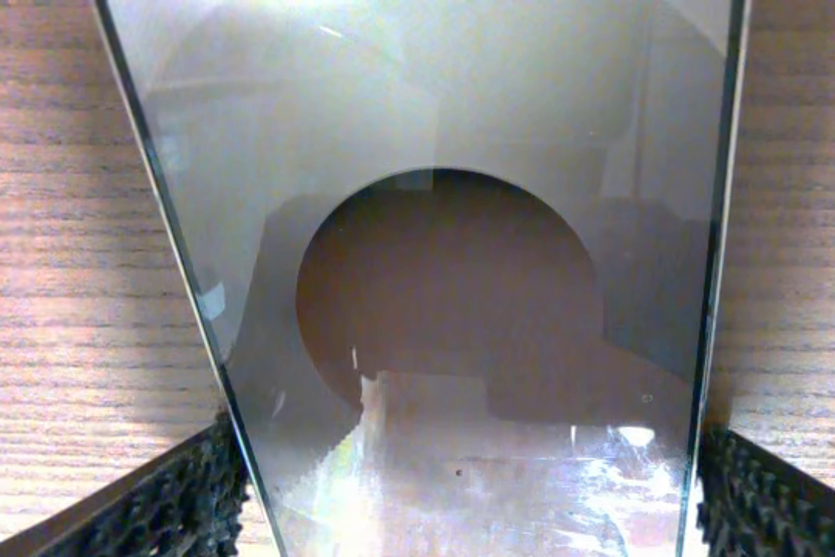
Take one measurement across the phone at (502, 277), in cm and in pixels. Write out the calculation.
Actual span ≈ 7.8 cm
Endpoints: (184, 277), (718, 277)
Apparent span = 718 − 184 = 534 px
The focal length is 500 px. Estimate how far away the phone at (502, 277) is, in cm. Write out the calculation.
Depth = focal length × actual span / apparent span = 500 × 7.8 / 534 = 7.3 cm
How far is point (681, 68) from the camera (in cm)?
6.2
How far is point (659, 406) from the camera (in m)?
0.082
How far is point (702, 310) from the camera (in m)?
0.075
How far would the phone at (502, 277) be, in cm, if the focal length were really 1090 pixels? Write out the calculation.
Depth = focal length × actual span / apparent span = 1090 × 7.8 / 534 = 15.9 cm
